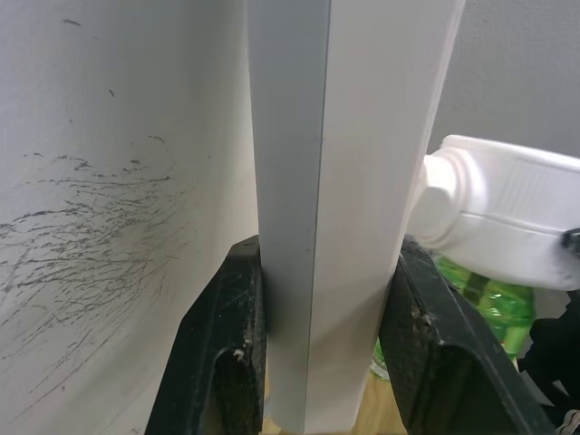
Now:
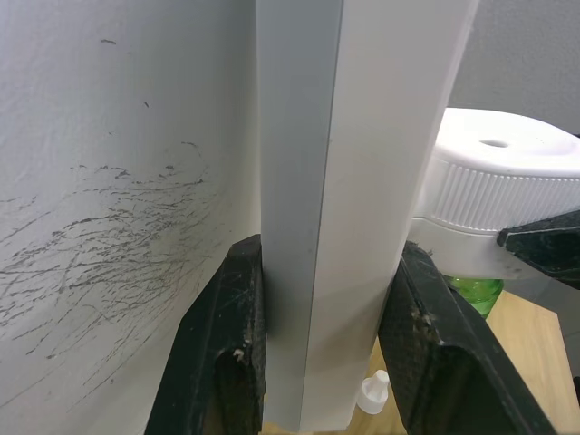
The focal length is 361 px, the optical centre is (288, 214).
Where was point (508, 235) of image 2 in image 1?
moved
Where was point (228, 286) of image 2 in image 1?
on the gripper
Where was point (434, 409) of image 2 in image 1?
on the gripper
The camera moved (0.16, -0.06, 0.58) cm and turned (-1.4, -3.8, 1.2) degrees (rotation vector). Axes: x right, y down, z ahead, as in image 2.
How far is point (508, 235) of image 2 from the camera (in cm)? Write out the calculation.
Same point in image 1: it moved, so can't triangulate
Depth ~ 9.2 cm
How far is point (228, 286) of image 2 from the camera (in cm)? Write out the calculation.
Same point in image 1: it moves with the camera, so can't triangulate
Depth ~ 6.8 cm
